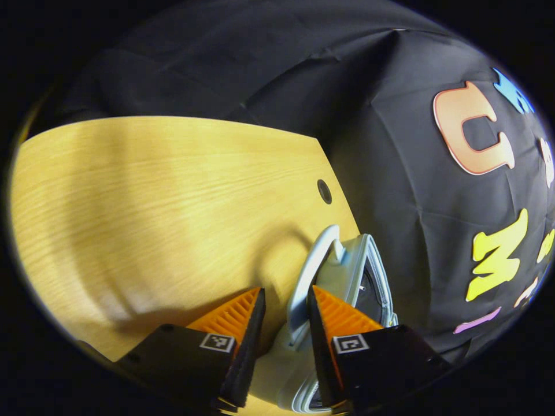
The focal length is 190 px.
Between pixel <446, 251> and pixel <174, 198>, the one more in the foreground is pixel <174, 198>.
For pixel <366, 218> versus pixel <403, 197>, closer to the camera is pixel <403, 197>.
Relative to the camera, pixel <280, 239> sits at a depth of 17.9 cm.
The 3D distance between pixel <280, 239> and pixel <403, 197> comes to 36.0 cm.
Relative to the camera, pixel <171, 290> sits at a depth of 8.3 cm.
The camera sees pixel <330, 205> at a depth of 33.6 cm.
